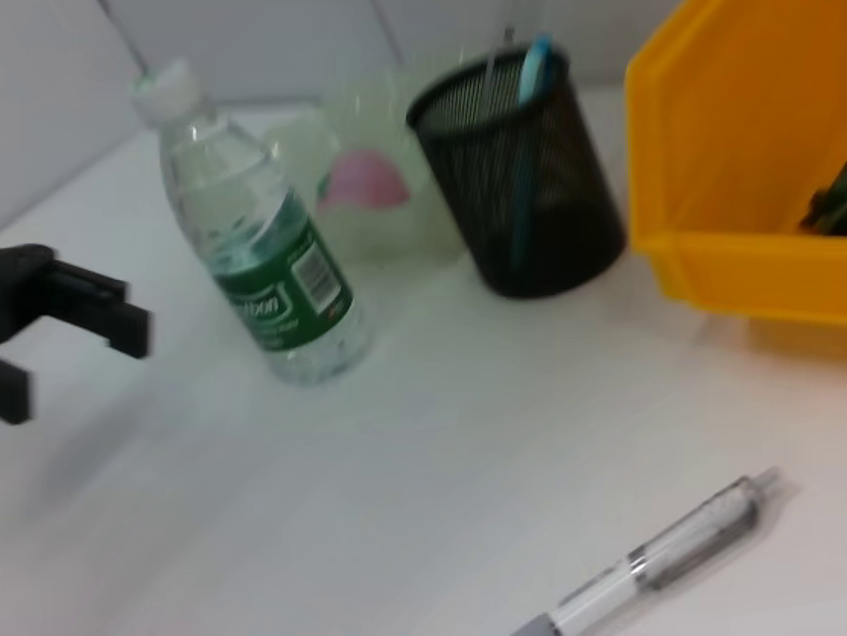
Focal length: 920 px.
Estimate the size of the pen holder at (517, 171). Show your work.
Physical size ≈ 12.5 cm
Opposite edges: (478, 63), (557, 293)
Size in the image = √((557 - 478)² + (293 - 63)²) = 243 px
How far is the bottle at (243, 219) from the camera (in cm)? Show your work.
Physical size ≈ 17.6 cm
Opposite edges: (161, 74), (332, 375)
Size in the image = √((332 - 161)² + (375 - 74)²) = 346 px
Distance from the camera = focal length · physical size / size in the image = 920 · 17.6 / 346 = 46.8 cm
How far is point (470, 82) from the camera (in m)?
0.476
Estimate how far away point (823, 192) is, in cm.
39.8
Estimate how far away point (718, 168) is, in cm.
39.3
